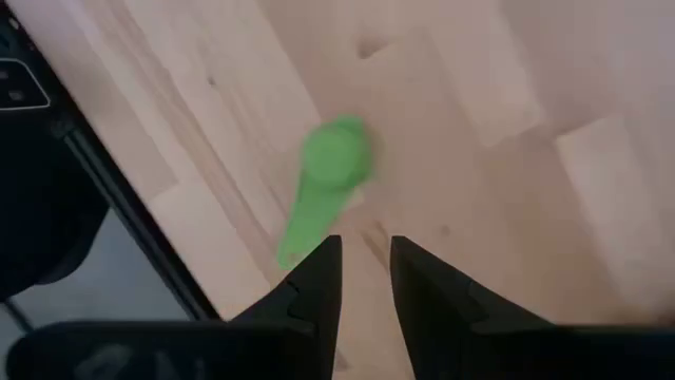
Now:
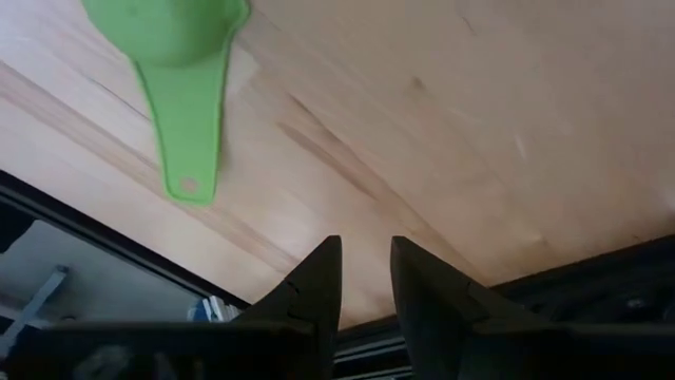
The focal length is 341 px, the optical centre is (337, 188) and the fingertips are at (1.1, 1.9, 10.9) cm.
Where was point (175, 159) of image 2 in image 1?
[290, 241]
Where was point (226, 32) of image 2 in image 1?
[360, 180]
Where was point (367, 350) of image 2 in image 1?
out of view
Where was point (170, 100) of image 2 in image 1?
[311, 205]
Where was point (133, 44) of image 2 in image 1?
[318, 174]
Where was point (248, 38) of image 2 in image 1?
[365, 186]
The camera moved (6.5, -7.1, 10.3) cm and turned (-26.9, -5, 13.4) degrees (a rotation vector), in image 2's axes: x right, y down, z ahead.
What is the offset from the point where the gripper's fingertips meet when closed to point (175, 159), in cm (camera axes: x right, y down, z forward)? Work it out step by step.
Same point in image 1: (290, 241)
Lens distortion: small
With the camera's turn undone = (290, 241) rotated by (26.9, 5, -13.4) degrees = (314, 85)
Parallax in x = 314 − 175 = 139 px
Pixels from centre = 314 − 337 = -23 px
Depth = (focal length × move right − pixels from centre × move ahead) / parallax = (341 × 6.5 − (-23) × 10.3) / 139 = (2216.5 − (-236.9)) / 139 = 2453.4 / 139 = 17.7 cm
Right of the camera = (x − centre x) × depth / focal length = (175 − 337) × 17.7 / 341 = -8.4 cm
Down from the camera = (y − centre y) × depth / focal length = (159 − 188) × 17.7 / 341 = -1.5 cm
Offset = (right, down, depth) − fingertips = (-8.4, -1.5, 17.7) − (1.1, 1.9, 10.9) = (-9.5, -3.4, 6.8) cm
Would closing now pinch that exact spot? no
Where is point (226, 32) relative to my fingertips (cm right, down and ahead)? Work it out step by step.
Same point in image 1: (360, 180)
Lens distortion: small
With the camera's turn undone = (360, 180) rotated by (26.9, 5, -13.4) degrees = (372, -5)
Parallax in x = 372 − 226 = 146 px
Pixels from centre = 372 − 337 = 35 px
Depth = (focal length × move right − pixels from centre × move ahead) / parallax = (341 × 6.5 − 35 × 10.3) / 146 = (2216.5 − 360.5) / 146 = 1856 / 146 = 12.7 cm
Right of the camera = (x − centre x) × depth / focal length = (226 − 337) × 12.7 / 341 = -4.1 cm
Down from the camera = (y − centre y) × depth / focal length = (32 − 188) × 12.7 / 341 = -5.8 cm
Offset = (right, down, depth) − fingertips = (-4.1, -5.8, 12.7) − (1.1, 1.9, 10.9) = (-5.2, -7.7, 1.8) cm
Would closing now pinch that exact spot? no
